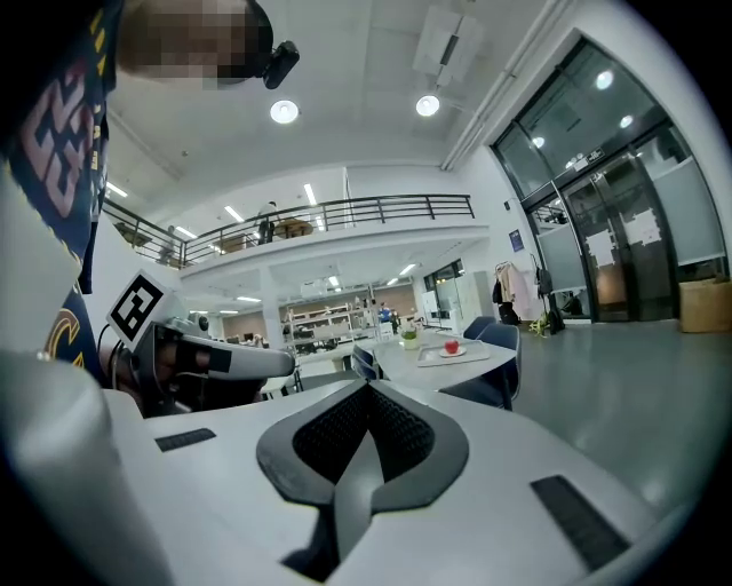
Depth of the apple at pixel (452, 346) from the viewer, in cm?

About 88.1 centimetres.

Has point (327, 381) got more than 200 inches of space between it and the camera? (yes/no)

No.

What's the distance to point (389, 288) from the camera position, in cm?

About 730.9 centimetres.

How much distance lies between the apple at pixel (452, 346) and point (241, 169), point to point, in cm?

About 565.2 centimetres.

